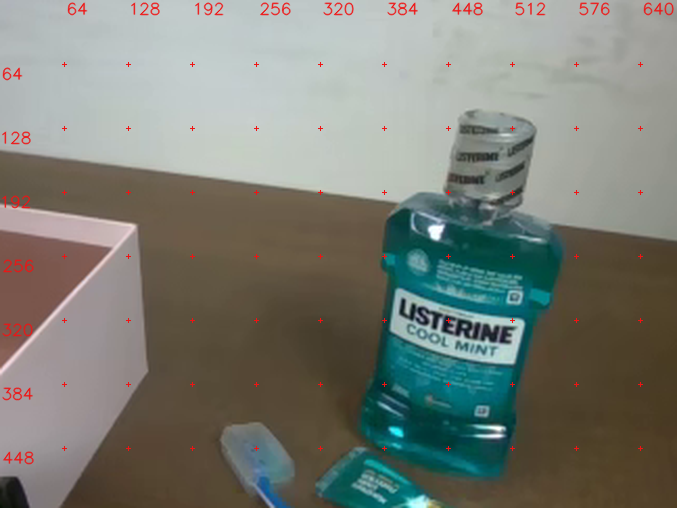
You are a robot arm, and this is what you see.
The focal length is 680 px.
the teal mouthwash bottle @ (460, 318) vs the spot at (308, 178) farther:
the spot at (308, 178)
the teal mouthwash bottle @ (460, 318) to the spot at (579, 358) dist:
182 millimetres
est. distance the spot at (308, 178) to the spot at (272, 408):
308 millimetres
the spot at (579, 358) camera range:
435 millimetres
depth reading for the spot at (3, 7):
600 millimetres
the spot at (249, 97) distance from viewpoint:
606 millimetres
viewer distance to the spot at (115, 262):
323 millimetres
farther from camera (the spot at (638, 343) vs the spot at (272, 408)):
the spot at (638, 343)
